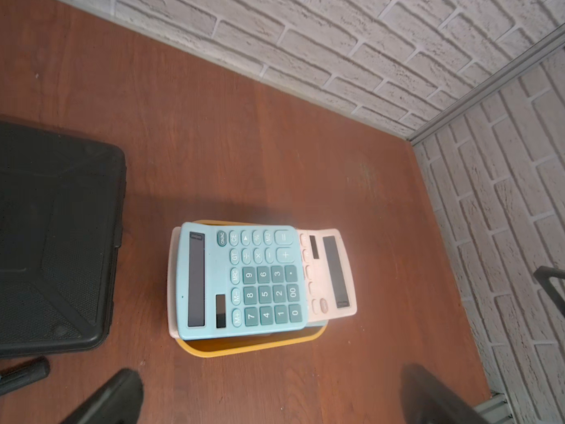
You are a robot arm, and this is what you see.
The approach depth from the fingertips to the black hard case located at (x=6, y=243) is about 16.6 centimetres.
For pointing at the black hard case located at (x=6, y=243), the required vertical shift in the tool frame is down.
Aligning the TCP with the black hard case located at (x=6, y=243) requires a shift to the left.
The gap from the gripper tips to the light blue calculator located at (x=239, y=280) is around 23.3 centimetres.
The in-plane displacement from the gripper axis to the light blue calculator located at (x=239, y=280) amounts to 4.0 centimetres to the left and 11.8 centimetres down.
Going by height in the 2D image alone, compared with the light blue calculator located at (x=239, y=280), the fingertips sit lower.
